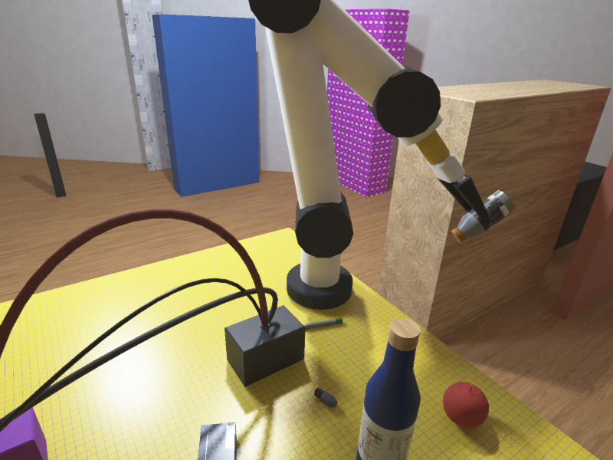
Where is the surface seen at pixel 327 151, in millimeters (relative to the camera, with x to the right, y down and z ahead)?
(36, -134, 682)

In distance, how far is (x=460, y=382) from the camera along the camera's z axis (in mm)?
570

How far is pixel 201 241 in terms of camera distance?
2.353 meters

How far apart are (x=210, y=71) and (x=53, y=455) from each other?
2.594 metres

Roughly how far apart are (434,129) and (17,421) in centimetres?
71.8

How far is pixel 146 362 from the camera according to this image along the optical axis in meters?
0.654

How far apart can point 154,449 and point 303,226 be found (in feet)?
1.315

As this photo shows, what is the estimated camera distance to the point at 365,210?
111.20 inches

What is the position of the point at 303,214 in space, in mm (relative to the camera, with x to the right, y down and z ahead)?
(-6, -28, 712)

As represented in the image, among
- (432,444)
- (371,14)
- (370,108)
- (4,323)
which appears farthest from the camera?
(371,14)

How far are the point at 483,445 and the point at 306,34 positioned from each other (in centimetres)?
63.4

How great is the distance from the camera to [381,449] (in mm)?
445

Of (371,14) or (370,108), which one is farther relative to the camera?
(371,14)

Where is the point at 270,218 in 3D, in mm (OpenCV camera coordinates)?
(-242, -74, 2653)

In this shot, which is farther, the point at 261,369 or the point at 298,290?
the point at 298,290

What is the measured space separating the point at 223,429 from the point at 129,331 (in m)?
0.305

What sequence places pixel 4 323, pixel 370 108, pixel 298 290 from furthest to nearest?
pixel 298 290
pixel 370 108
pixel 4 323

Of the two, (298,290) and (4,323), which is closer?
(4,323)

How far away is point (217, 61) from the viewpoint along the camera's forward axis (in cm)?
269.8

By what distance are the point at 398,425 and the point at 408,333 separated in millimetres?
110

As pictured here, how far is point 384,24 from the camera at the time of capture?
2.509 metres

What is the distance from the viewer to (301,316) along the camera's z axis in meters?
0.770

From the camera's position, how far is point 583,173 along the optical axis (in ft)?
7.673
